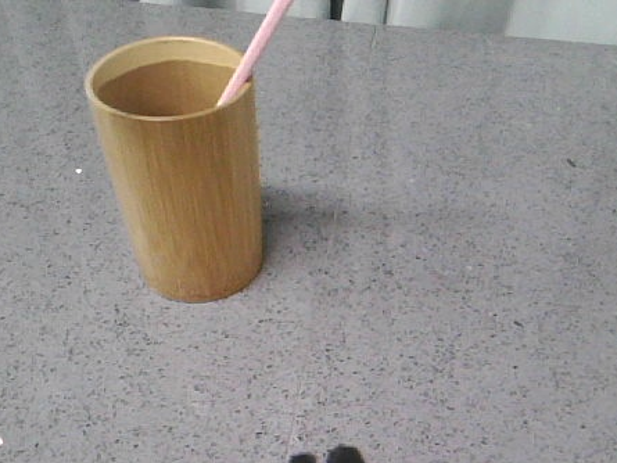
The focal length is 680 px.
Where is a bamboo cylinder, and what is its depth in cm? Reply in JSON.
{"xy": [180, 153], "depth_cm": 33.1}
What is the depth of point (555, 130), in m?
0.54
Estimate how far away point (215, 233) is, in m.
0.38
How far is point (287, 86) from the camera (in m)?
0.58
